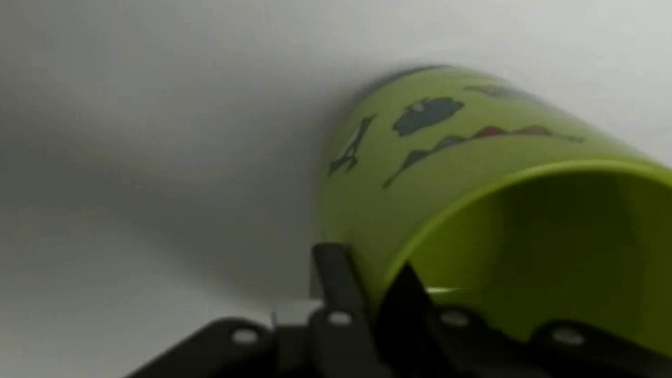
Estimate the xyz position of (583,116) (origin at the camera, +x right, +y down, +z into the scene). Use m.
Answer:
(0.082, -0.024, 0.244)

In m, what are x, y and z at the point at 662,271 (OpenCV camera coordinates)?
(0.078, 0.020, 0.178)

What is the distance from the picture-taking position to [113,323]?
0.246m

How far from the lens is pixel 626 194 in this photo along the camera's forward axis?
0.188 m

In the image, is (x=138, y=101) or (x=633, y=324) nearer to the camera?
(x=633, y=324)

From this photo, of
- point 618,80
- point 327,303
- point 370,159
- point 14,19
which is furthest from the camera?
point 618,80

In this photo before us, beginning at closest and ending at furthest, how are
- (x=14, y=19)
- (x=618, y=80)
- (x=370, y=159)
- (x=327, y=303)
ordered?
(x=327, y=303), (x=370, y=159), (x=14, y=19), (x=618, y=80)

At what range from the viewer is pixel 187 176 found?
0.233 metres

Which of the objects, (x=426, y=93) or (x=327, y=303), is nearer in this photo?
(x=327, y=303)

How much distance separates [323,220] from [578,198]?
2.94 inches

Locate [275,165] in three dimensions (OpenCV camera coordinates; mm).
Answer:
(-21, -8, 236)

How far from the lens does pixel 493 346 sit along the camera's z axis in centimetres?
12.4

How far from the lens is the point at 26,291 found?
9.36 inches

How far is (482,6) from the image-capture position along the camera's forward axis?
9.05 inches

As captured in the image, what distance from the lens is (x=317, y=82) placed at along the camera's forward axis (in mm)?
230

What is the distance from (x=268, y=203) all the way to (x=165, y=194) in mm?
37

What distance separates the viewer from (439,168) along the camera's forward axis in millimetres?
153

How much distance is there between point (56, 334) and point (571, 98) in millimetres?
202

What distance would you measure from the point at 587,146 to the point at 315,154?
106mm

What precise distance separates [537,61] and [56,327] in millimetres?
195

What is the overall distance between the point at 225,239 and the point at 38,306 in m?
0.075

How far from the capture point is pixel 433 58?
0.233 m

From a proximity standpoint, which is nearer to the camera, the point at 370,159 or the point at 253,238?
the point at 370,159
